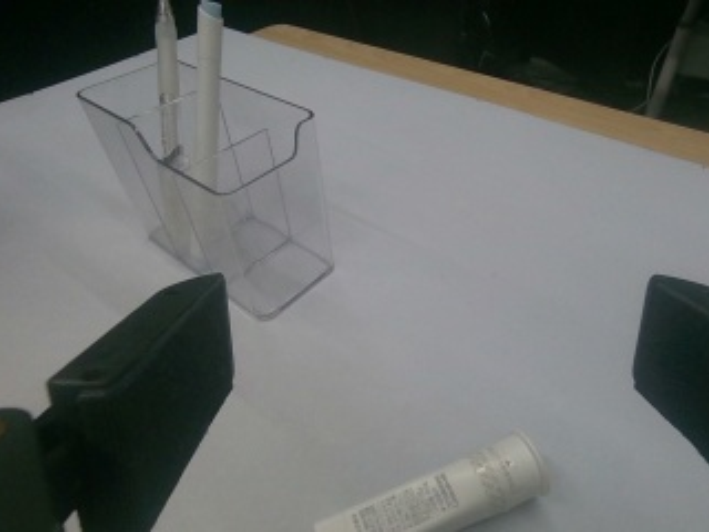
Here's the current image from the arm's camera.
Query: What's the 3D distance pixel x=240, y=269 to pixel x=258, y=375? Answer in a sentence.
Result: In the real scene, pixel x=240, y=269 and pixel x=258, y=375 are separated by 2.2 inches, point to point.
Query: Could you check if pixel x=570, y=346 is closer to the camera than 20 inches? True or false?
Result: True.
Query: How much distance separates the camera from pixel x=546, y=65? Tell me briefly.
Result: The image puts pixel x=546, y=65 at a depth of 73.8 inches.
